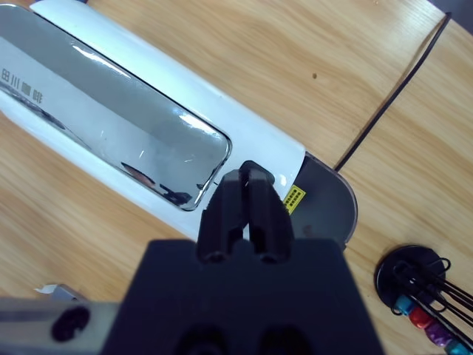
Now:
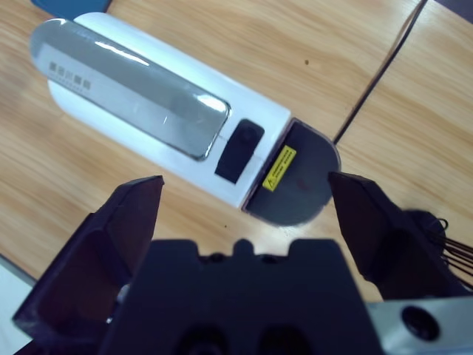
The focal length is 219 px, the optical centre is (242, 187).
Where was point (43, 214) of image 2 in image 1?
[4, 221]
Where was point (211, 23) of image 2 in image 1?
[210, 20]
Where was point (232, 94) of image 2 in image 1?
[233, 123]
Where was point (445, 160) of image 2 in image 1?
[451, 194]
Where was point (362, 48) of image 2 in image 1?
[376, 66]
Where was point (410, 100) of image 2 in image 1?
[421, 128]
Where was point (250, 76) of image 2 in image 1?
[250, 85]
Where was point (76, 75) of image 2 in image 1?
[24, 82]
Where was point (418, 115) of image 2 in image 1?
[428, 145]
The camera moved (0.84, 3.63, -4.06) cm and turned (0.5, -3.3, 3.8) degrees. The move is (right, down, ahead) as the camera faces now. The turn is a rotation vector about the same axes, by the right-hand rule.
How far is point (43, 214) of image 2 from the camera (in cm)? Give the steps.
In image 1: (4, 221)
Lens distortion: too large to triangulate
Depth ≈ 42.6 cm
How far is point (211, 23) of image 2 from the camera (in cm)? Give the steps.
In image 1: (210, 20)
Lens distortion: small
Without the rotation = (210, 20) rotated by (-0.5, 3.3, -3.8) degrees = (212, 26)
Shift in y = 26 - 23 = 3 px, too small to triangulate
Depth ≈ 36.5 cm
